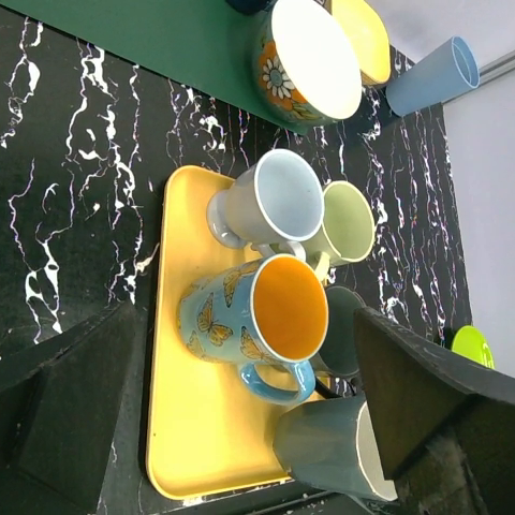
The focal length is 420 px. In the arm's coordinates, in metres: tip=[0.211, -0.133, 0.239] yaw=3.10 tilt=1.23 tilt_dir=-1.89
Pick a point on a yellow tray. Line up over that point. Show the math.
Yellow tray: pixel (210, 431)
Spot straight below the gripper: (65, 345)
Gap right in the image ≈ 0.137 m
Gap up in the image ≈ -0.071 m
Image right, in the arm's axes = (cos(yaw), sin(yaw)) = (cos(3.10), sin(3.10)) = (-0.999, 0.042)
Image up, in the arm's axes = (-sin(yaw), cos(yaw)) = (-0.042, -0.999)
Move = gap right × image right + gap up × image up = 0.137 × (-0.999, 0.042) + (-0.071) × (-0.042, -0.999) = (-0.134, 0.077) m
Target = tip + move = (0.211, -0.133) + (-0.134, 0.077) = (0.077, -0.056) m
Distance to move = √((-0.134)² + 0.077²) = 0.155 m
Already lined up (within 0.02 m)? 0.155 ≥ 0.02, so no
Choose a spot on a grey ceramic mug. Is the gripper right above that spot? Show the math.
Grey ceramic mug: pixel (325, 444)
Spot straight below the gripper: (65, 345)
Gap right in the image ≈ 0.191 m
Gap up in the image ≈ -0.076 m
Image right, in the arm's axes = (cos(yaw), sin(yaw)) = (cos(3.10), sin(3.10)) = (-0.999, 0.042)
Image up, in the arm's axes = (-sin(yaw), cos(yaw)) = (-0.042, -0.999)
Move = gap right × image right + gap up × image up = 0.191 × (-0.999, 0.042) + (-0.076) × (-0.042, -0.999) = (-0.188, 0.084) m
Target = tip + move = (0.211, -0.133) + (-0.188, 0.084) = (0.023, -0.049) m
Distance to move = √((-0.188)² + 0.084²) = 0.206 m
Lined up (within 0.02 m)? 0.206 ≥ 0.02, so no
